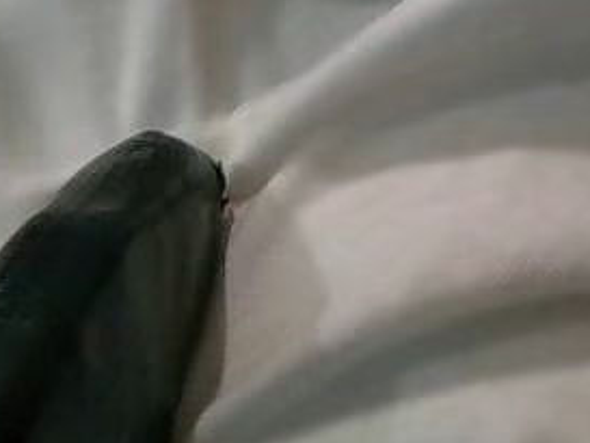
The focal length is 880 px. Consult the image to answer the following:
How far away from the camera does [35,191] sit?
0.351ft

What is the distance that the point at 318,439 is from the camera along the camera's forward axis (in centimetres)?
8.9

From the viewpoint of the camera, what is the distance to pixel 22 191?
10.7cm

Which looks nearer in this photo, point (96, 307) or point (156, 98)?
point (96, 307)

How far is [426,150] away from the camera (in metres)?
0.10

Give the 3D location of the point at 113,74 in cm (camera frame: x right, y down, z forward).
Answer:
(-2.1, -1.8, 10.7)

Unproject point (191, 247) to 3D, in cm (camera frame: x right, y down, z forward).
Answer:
(-1.0, 0.3, 9.3)

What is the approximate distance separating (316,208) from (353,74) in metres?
0.02

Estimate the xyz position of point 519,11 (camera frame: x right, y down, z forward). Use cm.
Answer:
(2.3, -2.1, 8.7)

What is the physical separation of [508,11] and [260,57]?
1.29 inches

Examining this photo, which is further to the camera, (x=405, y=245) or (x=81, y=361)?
(x=405, y=245)

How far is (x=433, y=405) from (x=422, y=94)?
0.03m

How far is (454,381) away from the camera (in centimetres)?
9.0

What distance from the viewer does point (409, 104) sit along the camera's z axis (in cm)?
9.5

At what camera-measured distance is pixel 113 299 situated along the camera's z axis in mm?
75

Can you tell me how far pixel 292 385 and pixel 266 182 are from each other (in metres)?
0.02

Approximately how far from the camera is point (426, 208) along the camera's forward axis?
95mm

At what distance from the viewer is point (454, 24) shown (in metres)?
0.09

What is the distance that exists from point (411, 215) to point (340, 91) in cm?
1.5

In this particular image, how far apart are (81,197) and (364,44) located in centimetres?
3.2
